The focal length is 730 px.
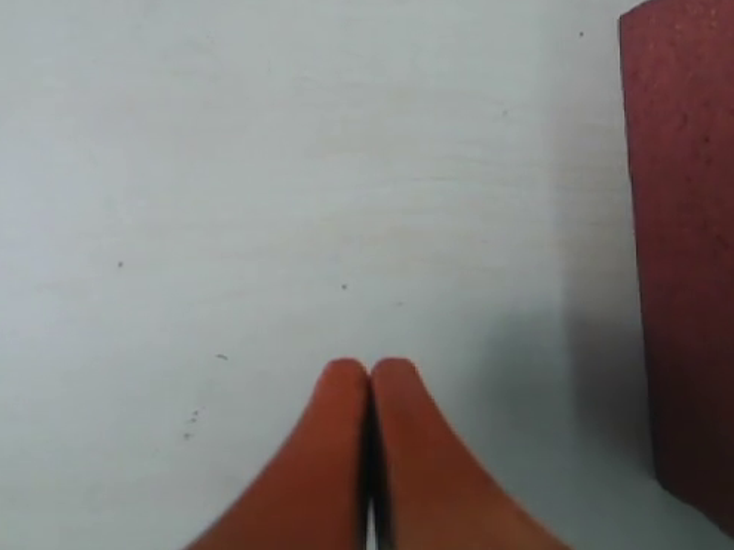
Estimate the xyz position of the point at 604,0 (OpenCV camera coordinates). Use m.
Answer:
(0.060, -0.069, 0.182)

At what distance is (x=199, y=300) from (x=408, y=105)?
0.069 m

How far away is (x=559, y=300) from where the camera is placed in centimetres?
18.7

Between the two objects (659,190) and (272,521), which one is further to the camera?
(659,190)

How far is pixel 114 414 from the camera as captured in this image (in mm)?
175

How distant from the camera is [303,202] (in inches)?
6.94

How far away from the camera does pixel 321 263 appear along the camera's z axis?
0.584ft

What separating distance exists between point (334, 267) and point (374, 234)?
13 millimetres

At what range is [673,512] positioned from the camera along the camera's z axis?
195 millimetres

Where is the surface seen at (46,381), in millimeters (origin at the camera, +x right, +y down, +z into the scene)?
(-74, 25, 172)

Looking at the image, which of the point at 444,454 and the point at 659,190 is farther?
the point at 659,190

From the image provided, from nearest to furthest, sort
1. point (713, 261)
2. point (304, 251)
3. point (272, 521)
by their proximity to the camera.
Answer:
point (272, 521)
point (713, 261)
point (304, 251)

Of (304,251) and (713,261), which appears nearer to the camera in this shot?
(713,261)

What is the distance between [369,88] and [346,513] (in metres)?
0.122

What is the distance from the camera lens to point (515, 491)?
18.9 centimetres

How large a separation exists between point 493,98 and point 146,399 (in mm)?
111

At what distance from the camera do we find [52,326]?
17.1 cm

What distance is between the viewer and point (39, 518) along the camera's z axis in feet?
0.572

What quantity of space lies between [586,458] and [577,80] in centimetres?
9.6

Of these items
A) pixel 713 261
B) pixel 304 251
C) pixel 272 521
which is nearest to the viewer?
pixel 272 521

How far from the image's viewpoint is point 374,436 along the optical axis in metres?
0.100

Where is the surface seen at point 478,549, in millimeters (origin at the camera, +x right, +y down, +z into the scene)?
(10, 25, 69)

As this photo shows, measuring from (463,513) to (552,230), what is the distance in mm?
121
